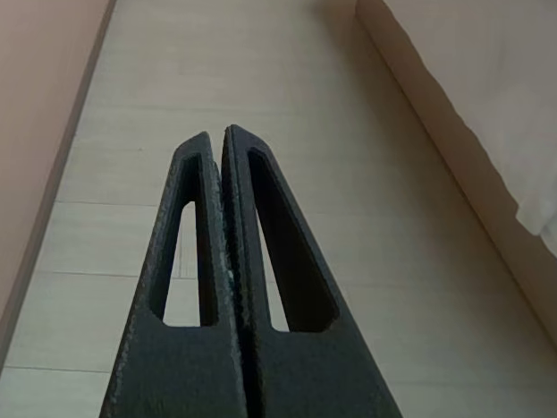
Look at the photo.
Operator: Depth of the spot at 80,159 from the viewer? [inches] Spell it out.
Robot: forty-seven inches
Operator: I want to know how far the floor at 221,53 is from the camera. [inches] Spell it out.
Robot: sixty-five inches
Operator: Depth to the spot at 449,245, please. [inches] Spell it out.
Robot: forty-six inches
